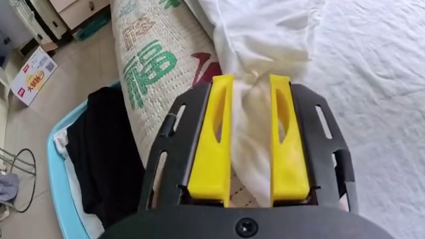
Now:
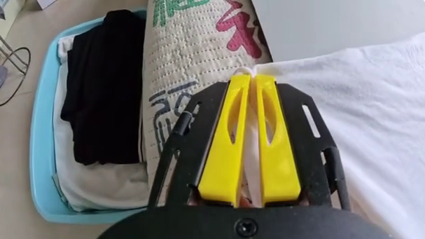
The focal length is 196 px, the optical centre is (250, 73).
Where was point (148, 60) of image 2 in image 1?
[142, 146]
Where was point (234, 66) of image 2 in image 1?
hidden
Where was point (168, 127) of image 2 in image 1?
hidden
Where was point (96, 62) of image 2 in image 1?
[96, 149]
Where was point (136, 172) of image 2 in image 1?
out of view
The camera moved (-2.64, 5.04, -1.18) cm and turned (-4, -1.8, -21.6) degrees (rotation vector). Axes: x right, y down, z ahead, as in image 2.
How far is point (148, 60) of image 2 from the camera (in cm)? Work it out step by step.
Match in image 1: (142, 146)
Lens distortion: too large to triangulate
Depth by eye ≈ 30.6 cm
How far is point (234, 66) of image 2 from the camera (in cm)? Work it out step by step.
Match in image 1: hidden, so can't triangulate
Depth by eye ≈ 28.2 cm
